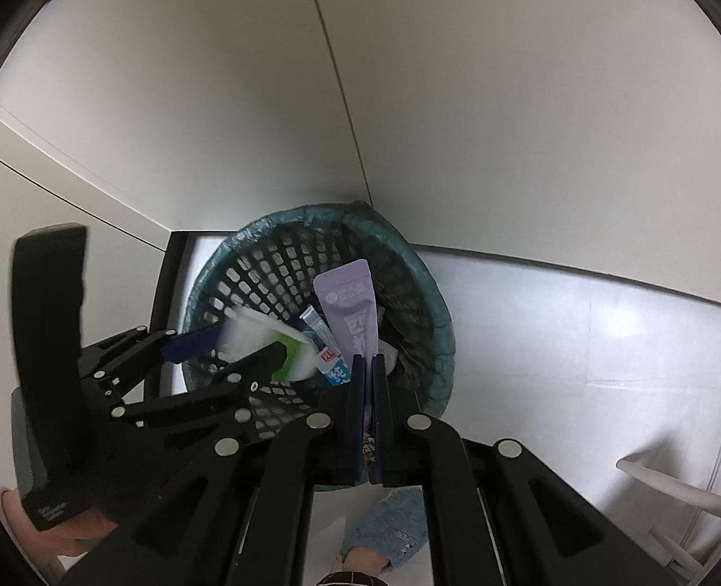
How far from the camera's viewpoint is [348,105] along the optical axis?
16.4 centimetres

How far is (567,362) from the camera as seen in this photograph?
424 mm

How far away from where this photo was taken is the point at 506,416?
429 millimetres

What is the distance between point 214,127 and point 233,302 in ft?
0.702

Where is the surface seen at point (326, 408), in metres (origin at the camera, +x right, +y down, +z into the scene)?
(-0.011, 0.038, 0.090)

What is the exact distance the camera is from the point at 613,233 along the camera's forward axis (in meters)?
0.229

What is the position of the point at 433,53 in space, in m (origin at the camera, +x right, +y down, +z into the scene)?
(0.037, -0.126, 0.111)

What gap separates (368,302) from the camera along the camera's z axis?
0.427 ft

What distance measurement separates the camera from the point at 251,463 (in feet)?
0.223

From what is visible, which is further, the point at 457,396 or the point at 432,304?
the point at 457,396

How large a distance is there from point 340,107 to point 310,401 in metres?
0.427

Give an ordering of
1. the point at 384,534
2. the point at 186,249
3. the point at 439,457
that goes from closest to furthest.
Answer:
1. the point at 439,457
2. the point at 384,534
3. the point at 186,249

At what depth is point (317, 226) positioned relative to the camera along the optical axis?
28.3 centimetres

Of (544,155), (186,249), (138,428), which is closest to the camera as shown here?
(138,428)

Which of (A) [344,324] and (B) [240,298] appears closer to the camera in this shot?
(A) [344,324]

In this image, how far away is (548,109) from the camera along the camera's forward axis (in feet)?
0.401

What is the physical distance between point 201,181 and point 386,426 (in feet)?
1.091

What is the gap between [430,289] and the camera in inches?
9.49

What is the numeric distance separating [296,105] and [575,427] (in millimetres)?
635

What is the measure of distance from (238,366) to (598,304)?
0.601 m

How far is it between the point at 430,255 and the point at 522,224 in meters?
0.231

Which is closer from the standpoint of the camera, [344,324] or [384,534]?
[344,324]

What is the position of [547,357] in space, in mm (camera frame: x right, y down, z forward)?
(334, 115, 434)
